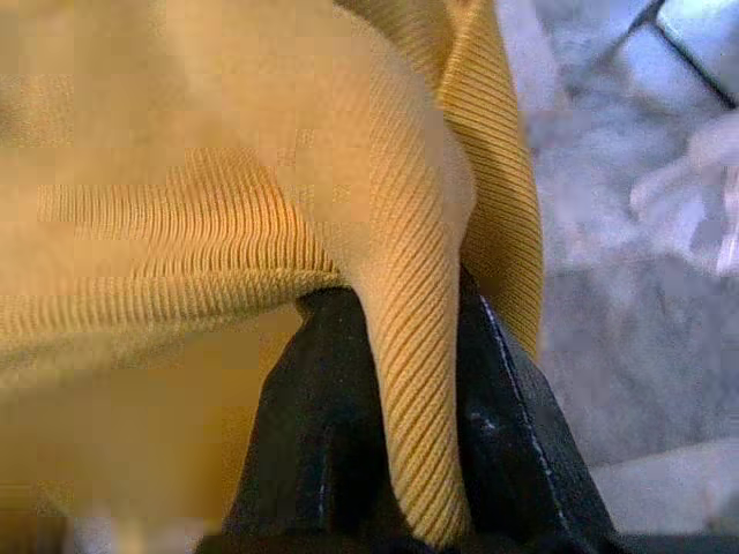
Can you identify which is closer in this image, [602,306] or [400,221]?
[400,221]

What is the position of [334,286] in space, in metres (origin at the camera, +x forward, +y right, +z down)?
(0.073, -0.006, 0.002)

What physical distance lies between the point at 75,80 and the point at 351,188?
0.088m

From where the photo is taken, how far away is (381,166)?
6.2 cm

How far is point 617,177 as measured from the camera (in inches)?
35.36

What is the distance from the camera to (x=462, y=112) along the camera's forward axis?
0.088 metres

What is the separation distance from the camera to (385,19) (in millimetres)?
80

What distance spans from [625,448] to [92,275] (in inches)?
32.77

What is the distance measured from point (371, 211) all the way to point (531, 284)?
50 mm

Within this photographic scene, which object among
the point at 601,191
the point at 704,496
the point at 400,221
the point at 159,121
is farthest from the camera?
the point at 601,191

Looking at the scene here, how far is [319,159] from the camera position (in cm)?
6.8

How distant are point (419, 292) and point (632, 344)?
85.8 cm

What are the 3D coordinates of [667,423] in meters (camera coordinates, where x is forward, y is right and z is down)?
(0.751, 0.478, 0.242)

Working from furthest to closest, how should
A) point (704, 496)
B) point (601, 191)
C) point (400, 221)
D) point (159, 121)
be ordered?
point (601, 191), point (704, 496), point (159, 121), point (400, 221)

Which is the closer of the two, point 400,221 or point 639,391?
point 400,221

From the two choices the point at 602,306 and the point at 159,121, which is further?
the point at 602,306

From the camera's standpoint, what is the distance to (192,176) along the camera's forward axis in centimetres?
9.0

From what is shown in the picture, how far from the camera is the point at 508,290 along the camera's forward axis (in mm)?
98

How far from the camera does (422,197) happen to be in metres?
0.062

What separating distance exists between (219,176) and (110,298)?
0.029 m

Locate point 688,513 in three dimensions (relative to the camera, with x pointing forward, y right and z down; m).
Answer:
(0.707, 0.480, 0.363)

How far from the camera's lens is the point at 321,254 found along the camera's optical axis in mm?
75

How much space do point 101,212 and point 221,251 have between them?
30 mm
